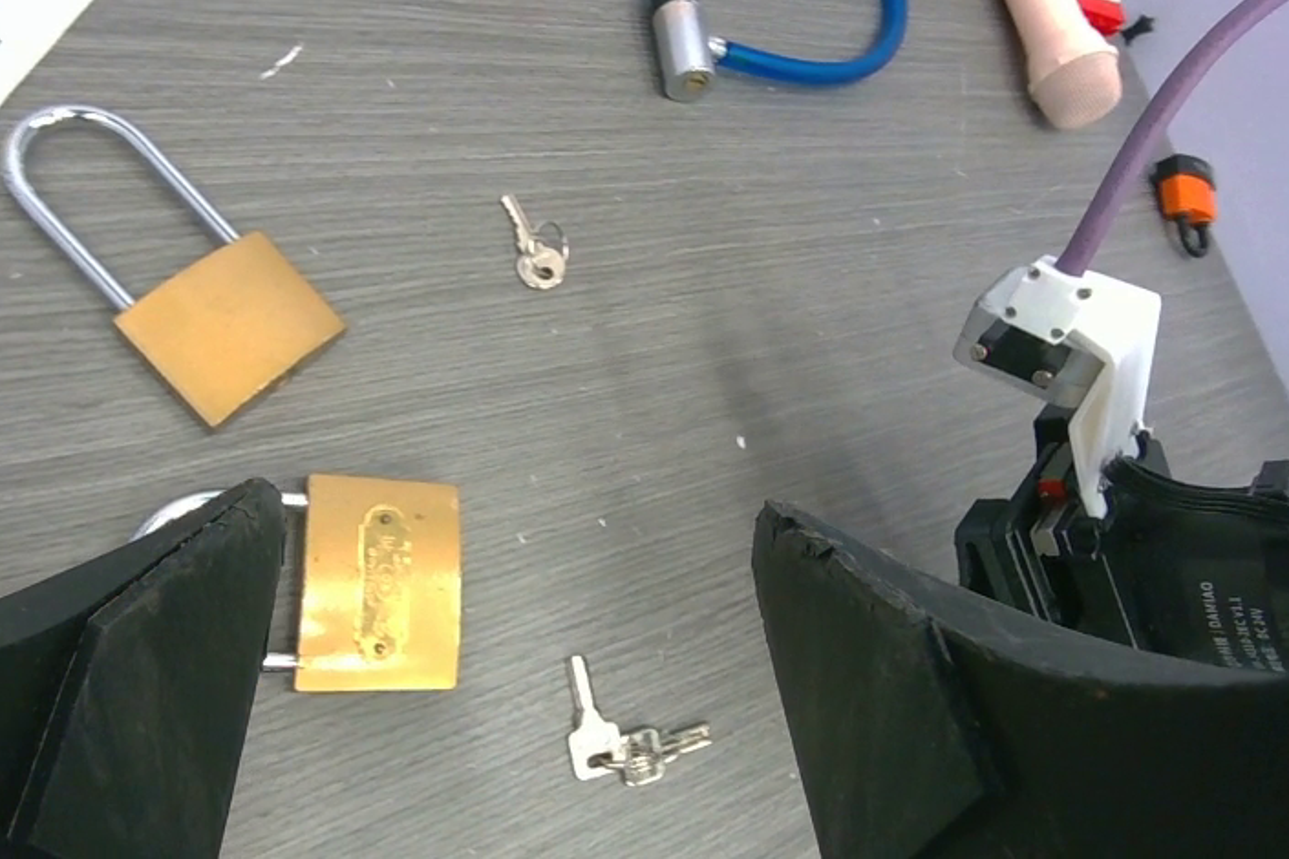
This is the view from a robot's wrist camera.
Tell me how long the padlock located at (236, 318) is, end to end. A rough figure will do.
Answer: about 118 mm
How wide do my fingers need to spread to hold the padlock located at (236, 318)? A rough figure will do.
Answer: about 47 mm
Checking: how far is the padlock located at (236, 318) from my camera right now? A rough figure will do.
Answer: about 250 mm
